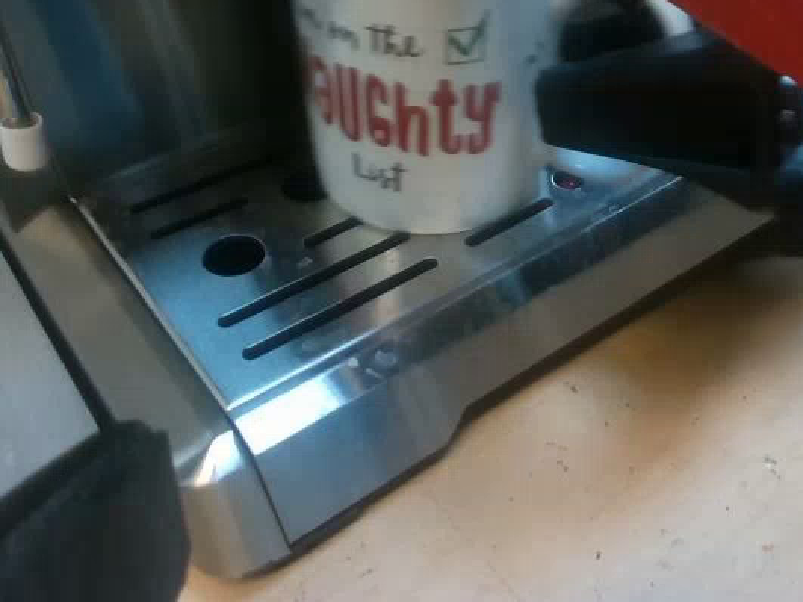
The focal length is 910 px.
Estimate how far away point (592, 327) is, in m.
0.317
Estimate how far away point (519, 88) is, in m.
0.270
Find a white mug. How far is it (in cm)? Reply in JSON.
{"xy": [409, 74], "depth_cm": 25.2}
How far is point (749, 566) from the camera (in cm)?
27.6
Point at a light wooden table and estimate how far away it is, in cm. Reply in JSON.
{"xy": [681, 451], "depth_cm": 30.5}
